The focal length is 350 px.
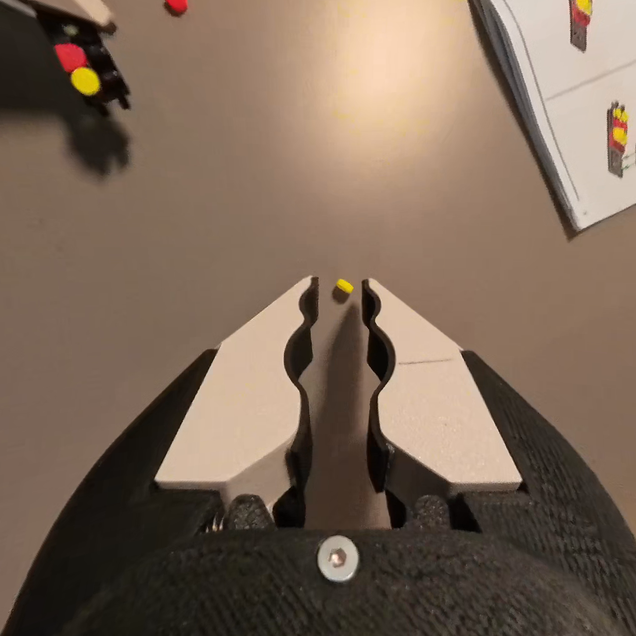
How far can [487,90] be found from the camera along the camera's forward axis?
0.552ft

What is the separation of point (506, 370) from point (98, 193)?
201mm

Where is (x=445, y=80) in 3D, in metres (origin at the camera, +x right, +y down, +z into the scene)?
(0.063, -0.116, 0.166)

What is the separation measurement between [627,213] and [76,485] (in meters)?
0.290

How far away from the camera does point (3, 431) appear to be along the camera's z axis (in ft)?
0.500

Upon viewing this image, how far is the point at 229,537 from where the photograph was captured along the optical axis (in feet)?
0.178

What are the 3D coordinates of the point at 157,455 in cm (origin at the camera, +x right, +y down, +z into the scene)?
(-3.1, 2.7, 7.1)

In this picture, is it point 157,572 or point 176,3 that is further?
point 176,3

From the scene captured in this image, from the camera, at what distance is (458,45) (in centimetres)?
16.7

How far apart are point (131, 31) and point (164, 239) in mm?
90

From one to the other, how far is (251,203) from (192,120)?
0.043 metres

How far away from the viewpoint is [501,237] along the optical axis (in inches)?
6.64

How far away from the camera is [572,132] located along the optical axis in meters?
0.166

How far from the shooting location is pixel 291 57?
16.1 centimetres

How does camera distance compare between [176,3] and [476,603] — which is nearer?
[476,603]

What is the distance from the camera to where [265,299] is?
0.526 feet

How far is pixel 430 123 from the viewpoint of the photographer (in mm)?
166

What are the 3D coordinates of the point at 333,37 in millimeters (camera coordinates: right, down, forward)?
(8, -131, 162)

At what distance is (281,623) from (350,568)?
0.011m

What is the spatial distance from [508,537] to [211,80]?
19.0 cm
